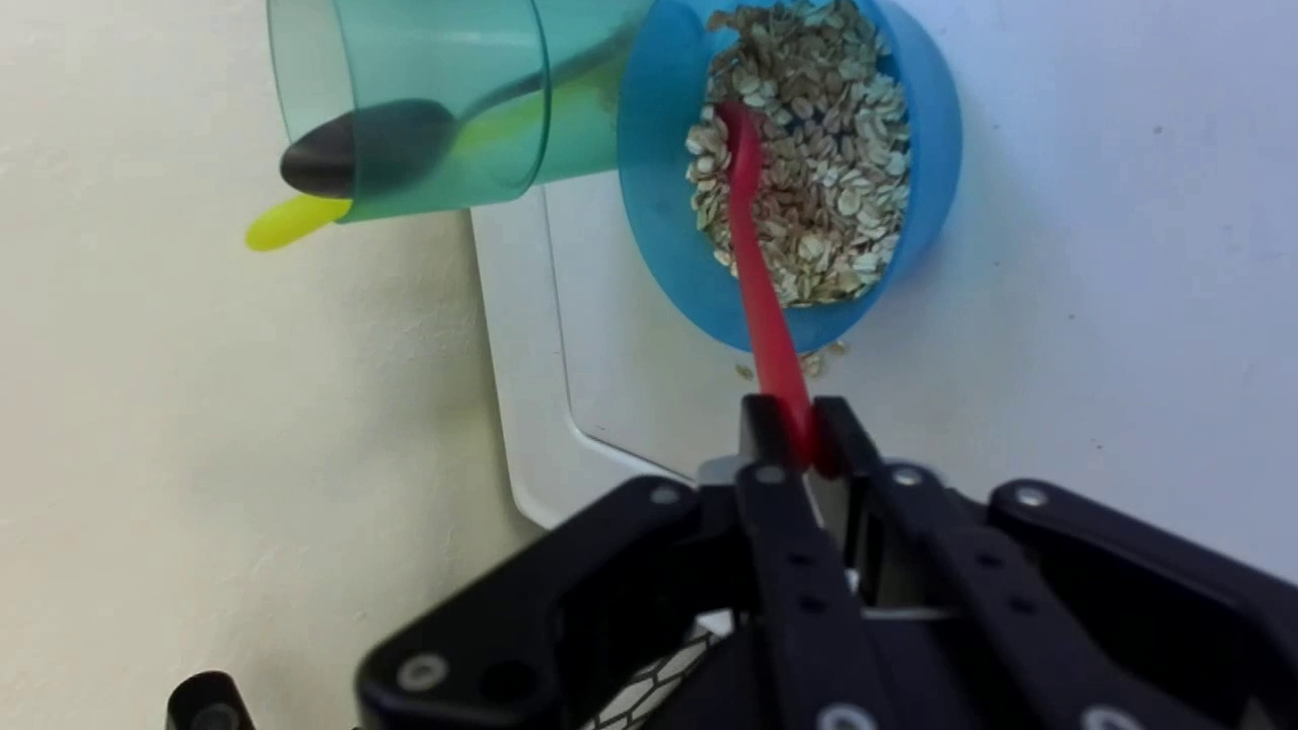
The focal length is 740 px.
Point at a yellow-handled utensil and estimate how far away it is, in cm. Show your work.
Position in the image: (296, 223)
Opposite edges: (246, 243), (335, 198)
Size in the image = √((335 − 246)² + (243 − 198)²) = 100 px
Actual size ≈ 3.0 cm
Depth = focal length × actual size ÷ size in the image = 740 × 3.0 ÷ 100 = 22.2 cm
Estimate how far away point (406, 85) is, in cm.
19.2
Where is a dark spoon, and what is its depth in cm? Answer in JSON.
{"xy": [319, 156], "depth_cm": 20.2}
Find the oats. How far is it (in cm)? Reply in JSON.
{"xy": [837, 193], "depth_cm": 23.7}
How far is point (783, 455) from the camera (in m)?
0.14
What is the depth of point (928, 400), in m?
0.25
